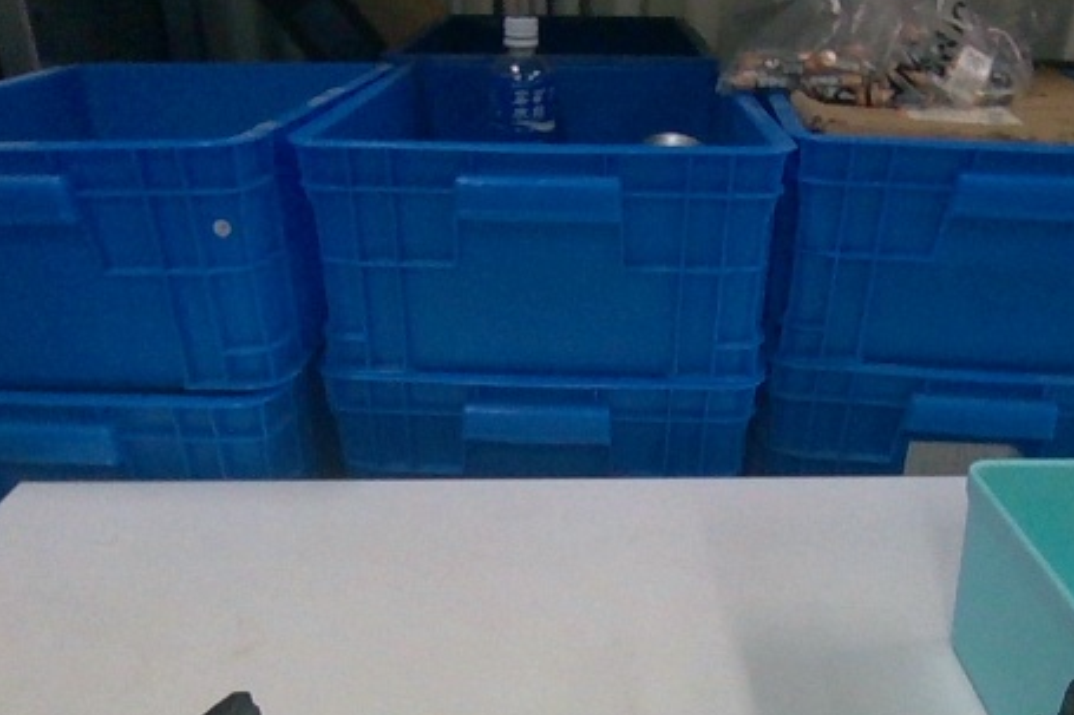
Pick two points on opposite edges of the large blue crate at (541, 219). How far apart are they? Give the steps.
Actual span ≈ 28.5 cm
Endpoints: (317, 219), (770, 219)
Apparent span = 770 − 317 = 453 px
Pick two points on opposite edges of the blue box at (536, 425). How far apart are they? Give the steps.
Actual span ≈ 28.8 cm
Endpoints: (337, 420), (745, 432)
Apparent span = √((745 − 337)² + (432 − 420)²) = 408 px
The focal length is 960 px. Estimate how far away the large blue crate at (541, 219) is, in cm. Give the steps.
Distance from the camera = focal length × actual span ÷ apparent span = 960 × 28.5 ÷ 453 = 60.4 cm
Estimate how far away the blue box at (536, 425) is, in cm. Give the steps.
Distance from the camera = focal length × actual span ÷ apparent span = 960 × 28.8 ÷ 408 = 67.8 cm
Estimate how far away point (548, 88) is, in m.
0.86
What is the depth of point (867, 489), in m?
0.62
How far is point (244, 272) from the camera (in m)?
0.58
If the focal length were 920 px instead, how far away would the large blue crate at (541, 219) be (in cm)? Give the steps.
Distance from the camera = focal length × actual span ÷ apparent span = 920 × 28.5 ÷ 453 = 57.9 cm
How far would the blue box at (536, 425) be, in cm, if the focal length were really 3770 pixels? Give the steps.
Distance from the camera = focal length × actual span ÷ apparent span = 3770 × 28.8 ÷ 408 = 266.1 cm
